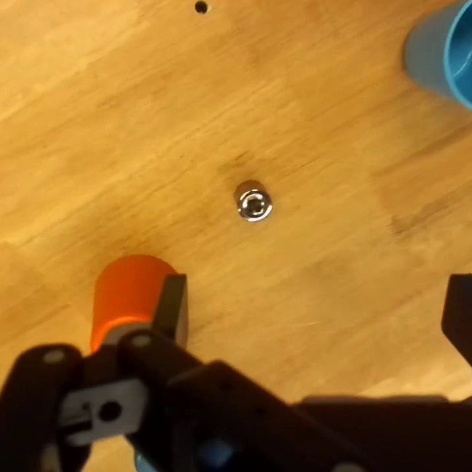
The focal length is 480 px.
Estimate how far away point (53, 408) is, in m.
0.090
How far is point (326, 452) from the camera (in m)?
0.071
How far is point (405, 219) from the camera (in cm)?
41.1
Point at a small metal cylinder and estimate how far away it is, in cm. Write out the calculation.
Pixel: (254, 200)
Opposite edges: (249, 180), (258, 220)
Size in the image = sqrt((258 - 249)^2 + (220 - 180)^2) = 41 px
Actual size: about 3.3 cm
Depth = focal length * actual size / size in the image = 480 * 3.3 / 41 = 38.6 cm
